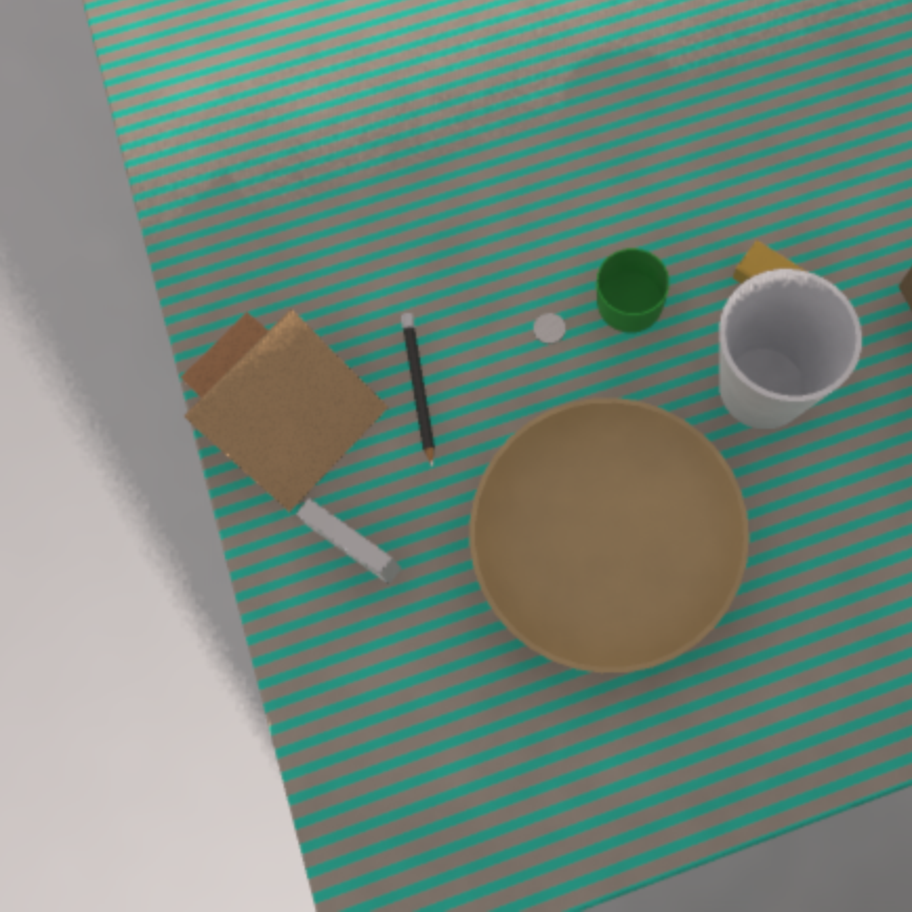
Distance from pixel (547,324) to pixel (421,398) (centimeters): 9 cm
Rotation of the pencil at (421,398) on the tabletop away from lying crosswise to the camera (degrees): 80°
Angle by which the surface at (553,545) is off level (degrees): 0°
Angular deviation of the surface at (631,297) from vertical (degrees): 90°
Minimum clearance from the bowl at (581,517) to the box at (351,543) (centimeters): 4 cm
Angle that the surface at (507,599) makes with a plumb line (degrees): 44°
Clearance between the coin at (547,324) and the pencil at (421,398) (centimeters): 7 cm
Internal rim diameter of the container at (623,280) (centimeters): 4 cm
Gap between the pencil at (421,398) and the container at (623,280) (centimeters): 11 cm
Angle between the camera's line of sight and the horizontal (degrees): 74°
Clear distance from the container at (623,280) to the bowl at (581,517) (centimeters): 5 cm
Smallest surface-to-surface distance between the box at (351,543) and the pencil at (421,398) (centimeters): 6 cm
